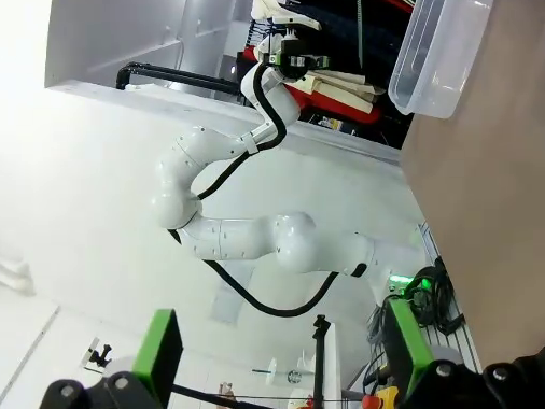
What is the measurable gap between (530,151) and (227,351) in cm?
275.9

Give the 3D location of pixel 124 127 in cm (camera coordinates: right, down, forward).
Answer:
(-82.0, -42.5, 201.3)

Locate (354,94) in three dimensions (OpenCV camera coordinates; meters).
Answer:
(0.431, -0.579, 1.947)

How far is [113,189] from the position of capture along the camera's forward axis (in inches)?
87.09

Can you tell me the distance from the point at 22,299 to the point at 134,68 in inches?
83.64

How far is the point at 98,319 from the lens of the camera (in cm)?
283.1

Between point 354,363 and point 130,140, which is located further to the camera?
point 354,363

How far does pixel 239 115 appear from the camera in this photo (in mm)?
2198

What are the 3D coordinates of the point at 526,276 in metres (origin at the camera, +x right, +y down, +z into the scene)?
(0.300, 0.085, 0.385)

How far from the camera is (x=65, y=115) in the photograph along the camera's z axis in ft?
6.592

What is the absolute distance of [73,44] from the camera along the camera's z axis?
2.080 meters

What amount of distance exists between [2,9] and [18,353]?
2.369 metres

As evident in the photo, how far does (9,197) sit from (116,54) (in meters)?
1.361

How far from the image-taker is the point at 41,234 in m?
2.463

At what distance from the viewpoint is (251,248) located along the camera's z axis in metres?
0.960

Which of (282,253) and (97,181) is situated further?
(97,181)

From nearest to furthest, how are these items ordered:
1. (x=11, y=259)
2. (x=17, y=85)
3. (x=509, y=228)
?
(x=509, y=228) → (x=17, y=85) → (x=11, y=259)

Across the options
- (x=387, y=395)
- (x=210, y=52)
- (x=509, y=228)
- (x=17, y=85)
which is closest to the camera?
(x=509, y=228)

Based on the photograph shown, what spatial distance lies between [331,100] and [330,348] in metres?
1.311

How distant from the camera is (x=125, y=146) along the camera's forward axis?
2070 mm

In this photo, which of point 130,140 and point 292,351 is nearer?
point 130,140

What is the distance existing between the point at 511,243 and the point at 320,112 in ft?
6.236

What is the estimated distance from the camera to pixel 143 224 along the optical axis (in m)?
2.310
